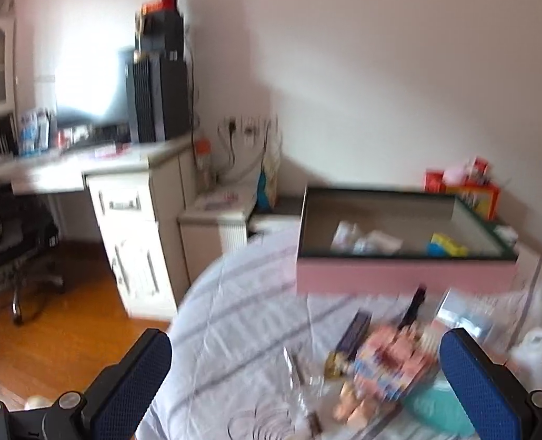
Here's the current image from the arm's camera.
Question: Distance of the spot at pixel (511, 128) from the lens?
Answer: 128.9 cm.

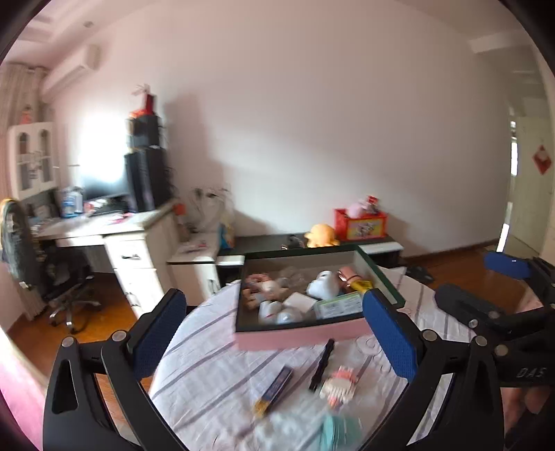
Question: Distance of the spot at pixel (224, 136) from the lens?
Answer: 130.9 cm.

